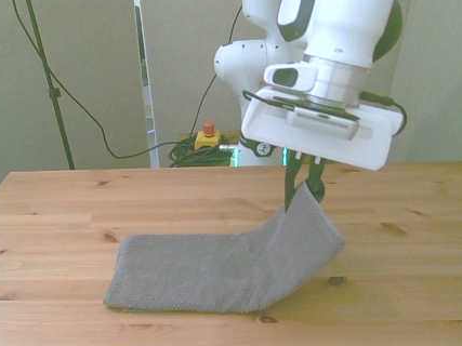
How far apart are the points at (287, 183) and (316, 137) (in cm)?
7.8
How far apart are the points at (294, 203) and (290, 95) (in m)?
0.159
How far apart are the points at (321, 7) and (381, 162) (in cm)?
21.3
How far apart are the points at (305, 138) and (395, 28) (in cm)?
20.1
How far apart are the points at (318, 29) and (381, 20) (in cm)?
7.1
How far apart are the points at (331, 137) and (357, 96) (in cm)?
6.1
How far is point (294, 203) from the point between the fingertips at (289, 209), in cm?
1.9
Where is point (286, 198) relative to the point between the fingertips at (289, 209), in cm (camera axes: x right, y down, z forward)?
-0.8, -1.6, -1.6
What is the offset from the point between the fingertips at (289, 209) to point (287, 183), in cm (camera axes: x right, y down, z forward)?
-0.8, -3.8, -2.5
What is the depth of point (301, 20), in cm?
54.7
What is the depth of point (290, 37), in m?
0.581
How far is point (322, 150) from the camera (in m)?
0.575
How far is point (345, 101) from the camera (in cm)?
53.0
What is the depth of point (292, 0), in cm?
56.0
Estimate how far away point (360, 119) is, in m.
0.550
